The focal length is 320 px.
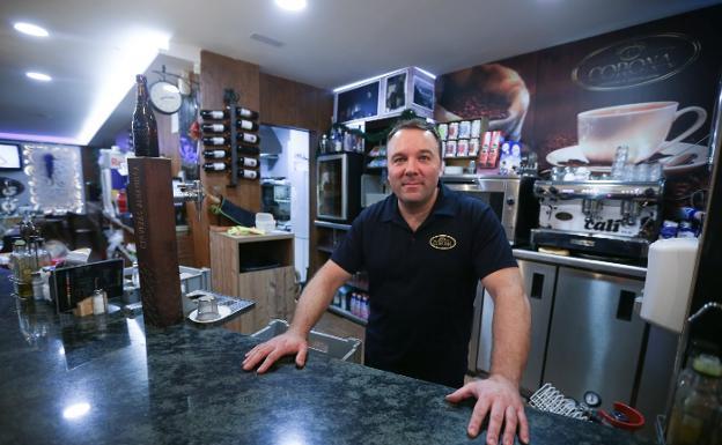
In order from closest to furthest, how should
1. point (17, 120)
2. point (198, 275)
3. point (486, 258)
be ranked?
point (486, 258) < point (198, 275) < point (17, 120)

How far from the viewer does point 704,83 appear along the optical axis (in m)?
2.18

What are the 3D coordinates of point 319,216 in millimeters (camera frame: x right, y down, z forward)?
(-538, -76, 4172)

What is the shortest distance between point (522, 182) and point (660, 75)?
3.93 feet

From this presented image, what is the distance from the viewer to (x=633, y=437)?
0.60 meters

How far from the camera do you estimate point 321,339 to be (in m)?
1.65

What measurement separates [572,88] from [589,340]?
2048 mm

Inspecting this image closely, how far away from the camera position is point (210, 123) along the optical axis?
3.15 meters

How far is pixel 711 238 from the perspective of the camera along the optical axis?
93 centimetres

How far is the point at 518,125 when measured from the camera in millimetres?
3045

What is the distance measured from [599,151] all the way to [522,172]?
66cm

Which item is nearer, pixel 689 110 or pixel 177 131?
pixel 689 110

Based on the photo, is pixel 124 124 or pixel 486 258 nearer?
pixel 486 258

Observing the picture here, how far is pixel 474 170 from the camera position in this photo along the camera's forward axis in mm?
3195

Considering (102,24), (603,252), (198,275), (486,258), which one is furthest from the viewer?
(102,24)

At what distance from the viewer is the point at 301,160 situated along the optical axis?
4414 millimetres

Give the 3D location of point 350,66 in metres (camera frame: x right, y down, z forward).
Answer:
(-0.12, -1.67, 3.40)

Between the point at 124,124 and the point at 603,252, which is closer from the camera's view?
the point at 603,252

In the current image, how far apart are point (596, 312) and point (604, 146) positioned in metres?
1.37

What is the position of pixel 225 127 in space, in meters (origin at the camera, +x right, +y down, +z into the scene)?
(-1.37, -0.96, 3.21)

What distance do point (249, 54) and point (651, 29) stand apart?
3378mm

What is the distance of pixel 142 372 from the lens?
761 mm

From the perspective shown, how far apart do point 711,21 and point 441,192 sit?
8.13 ft
